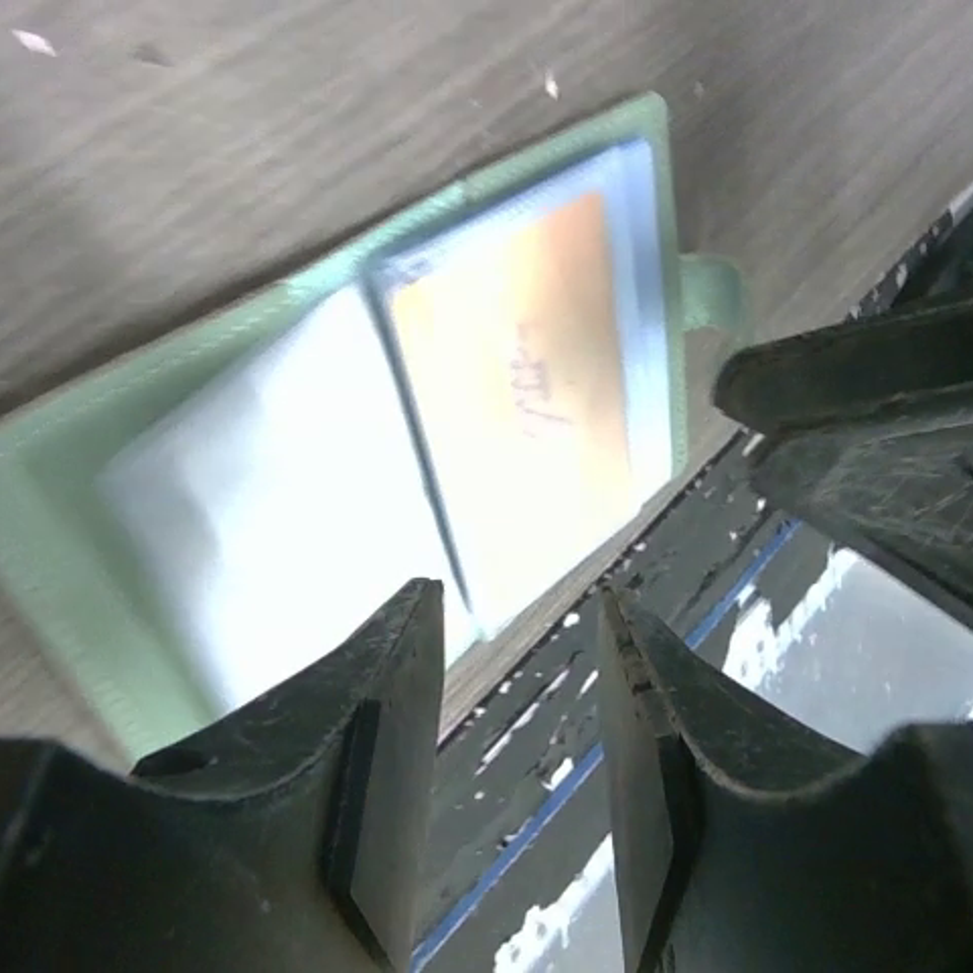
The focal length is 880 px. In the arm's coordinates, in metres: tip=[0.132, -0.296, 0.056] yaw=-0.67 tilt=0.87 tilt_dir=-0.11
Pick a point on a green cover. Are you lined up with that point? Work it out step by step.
Green cover: pixel (15, 477)
Where the gripper would land, going straight down: (370, 517)
Offset right in the picture ≈ -0.059 m
Offset up in the picture ≈ 0.027 m
Picture right, in the arm's axes = (cos(yaw), sin(yaw)) = (cos(-0.67), sin(-0.67)) = (0.784, -0.621)
Picture up, in the arm's axes = (-sin(yaw), cos(yaw)) = (0.621, 0.784)
Move = offset right × picture right + offset up × picture up = -0.059 × (0.784, -0.621) + 0.027 × (0.621, 0.784) = (-0.029, 0.058) m
Target = tip + move = (0.132, -0.296) + (-0.029, 0.058) = (0.103, -0.238) m
Length of the move = √((-0.029)² + 0.058²) = 0.065 m
Lined up (within 0.02 m)? 0.065 ≥ 0.02, so no
